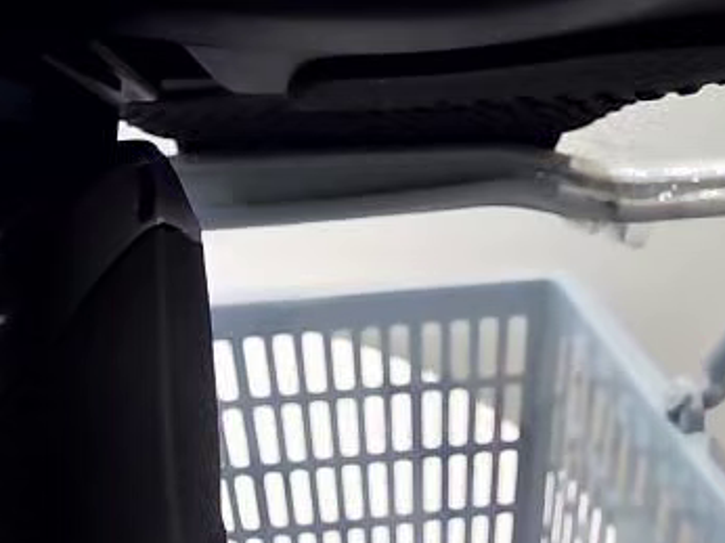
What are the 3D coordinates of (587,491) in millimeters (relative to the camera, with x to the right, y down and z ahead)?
(95, 93, 290)

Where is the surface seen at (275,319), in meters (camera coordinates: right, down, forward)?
(-0.044, 0.024, 0.315)

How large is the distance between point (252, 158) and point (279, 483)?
284 mm

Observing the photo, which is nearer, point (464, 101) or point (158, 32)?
point (158, 32)

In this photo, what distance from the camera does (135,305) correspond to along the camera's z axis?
0.07 metres

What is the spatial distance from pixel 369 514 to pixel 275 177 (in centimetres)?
28.8

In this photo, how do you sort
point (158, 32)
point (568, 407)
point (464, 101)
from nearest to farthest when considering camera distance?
point (158, 32)
point (464, 101)
point (568, 407)

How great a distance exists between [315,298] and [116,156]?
0.824ft

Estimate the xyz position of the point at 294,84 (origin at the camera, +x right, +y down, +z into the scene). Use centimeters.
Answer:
(-0.7, -2.0, 6.6)

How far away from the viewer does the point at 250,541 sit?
346 mm

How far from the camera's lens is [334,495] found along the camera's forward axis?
353mm

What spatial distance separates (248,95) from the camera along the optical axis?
69 millimetres

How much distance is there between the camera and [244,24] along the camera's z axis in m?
0.05

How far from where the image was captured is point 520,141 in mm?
103

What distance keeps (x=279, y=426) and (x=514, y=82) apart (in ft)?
0.97

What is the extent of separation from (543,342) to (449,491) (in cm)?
9.8

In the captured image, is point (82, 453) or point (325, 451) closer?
point (82, 453)

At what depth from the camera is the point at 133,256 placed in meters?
0.07

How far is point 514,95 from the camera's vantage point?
3.00 inches

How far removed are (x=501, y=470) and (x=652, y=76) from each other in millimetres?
298

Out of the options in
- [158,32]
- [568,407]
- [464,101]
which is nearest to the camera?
[158,32]

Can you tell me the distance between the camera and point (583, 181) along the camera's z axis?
4.30 inches

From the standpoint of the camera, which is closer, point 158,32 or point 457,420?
point 158,32
